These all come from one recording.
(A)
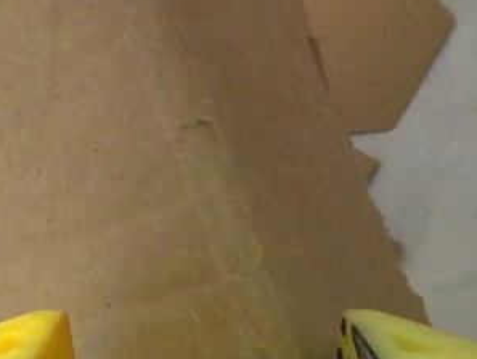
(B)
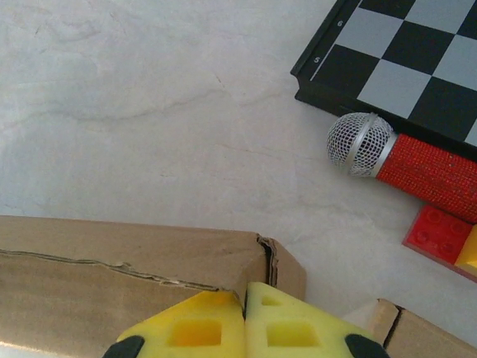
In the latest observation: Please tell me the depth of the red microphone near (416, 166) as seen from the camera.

Maybe 22.6cm.

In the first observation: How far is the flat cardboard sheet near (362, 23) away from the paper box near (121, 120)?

About 50.7cm, straight-line.

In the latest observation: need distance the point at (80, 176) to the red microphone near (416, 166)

I get 31.9cm.

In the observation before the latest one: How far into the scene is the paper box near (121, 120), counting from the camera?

Its depth is about 10.0cm.

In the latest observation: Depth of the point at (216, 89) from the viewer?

About 33.6cm from the camera.

